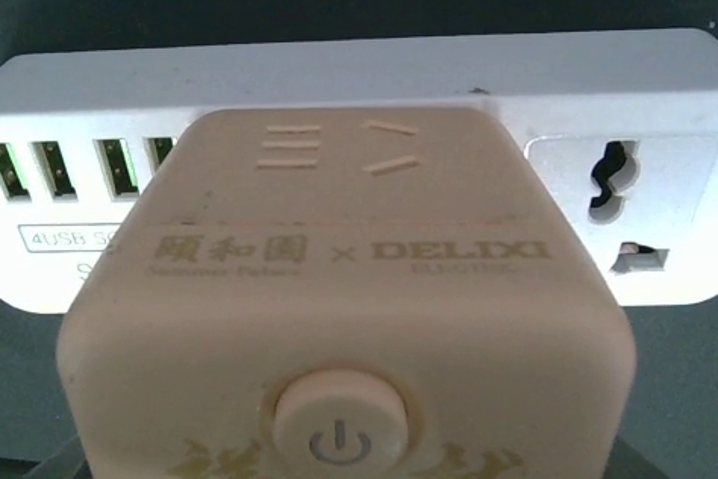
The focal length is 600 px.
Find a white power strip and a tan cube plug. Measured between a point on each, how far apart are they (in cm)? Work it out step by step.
White power strip: at (633, 99), depth ≈ 9.5 cm
Tan cube plug: at (346, 372), depth ≈ 5.5 cm
Gap in the image plane ≈ 5.9 cm
Depth gap = 9.5 - 5.5 = 4.0 cm
Distance = √(gap in the image plane² + depth gap²) = √(5.9² + 4.0²) = 7.1 cm
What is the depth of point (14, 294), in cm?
12.5
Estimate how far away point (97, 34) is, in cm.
12.5
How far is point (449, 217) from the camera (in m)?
0.066
